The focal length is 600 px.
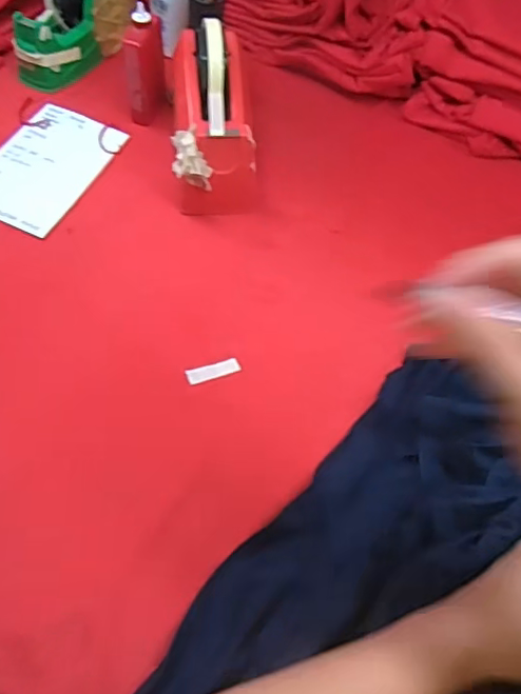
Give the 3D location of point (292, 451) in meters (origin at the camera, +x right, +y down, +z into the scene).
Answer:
(0.025, 0.082, 0.477)

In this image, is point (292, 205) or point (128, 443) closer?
point (128, 443)

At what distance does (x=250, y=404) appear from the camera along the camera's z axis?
49.4cm

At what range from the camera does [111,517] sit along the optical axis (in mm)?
451

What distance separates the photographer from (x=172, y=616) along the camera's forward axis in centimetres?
41.4

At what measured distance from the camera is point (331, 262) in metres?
0.56

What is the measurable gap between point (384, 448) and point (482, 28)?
0.45 meters

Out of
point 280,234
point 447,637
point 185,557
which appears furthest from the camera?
point 280,234

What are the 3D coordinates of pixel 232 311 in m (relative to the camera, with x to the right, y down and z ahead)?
(-0.025, -0.033, 0.539)

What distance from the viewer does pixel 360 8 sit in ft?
2.08

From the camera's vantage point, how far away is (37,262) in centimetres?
55.2

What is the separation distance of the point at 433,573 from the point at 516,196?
0.47 metres

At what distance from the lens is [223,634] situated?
39.4 cm

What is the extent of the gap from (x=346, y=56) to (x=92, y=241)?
364 millimetres

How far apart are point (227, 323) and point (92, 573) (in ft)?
0.75

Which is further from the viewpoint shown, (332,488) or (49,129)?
(49,129)

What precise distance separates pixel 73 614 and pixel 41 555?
0.05m

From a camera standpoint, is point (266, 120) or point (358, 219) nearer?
point (358, 219)

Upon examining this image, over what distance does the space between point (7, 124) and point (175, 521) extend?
46.8 cm

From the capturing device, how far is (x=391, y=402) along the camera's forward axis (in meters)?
0.48

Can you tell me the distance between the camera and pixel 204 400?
49.5 cm

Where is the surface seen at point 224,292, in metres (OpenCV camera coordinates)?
(-0.034, -0.051, 0.549)

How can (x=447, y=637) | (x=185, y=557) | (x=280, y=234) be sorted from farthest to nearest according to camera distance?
(x=280, y=234) > (x=185, y=557) > (x=447, y=637)
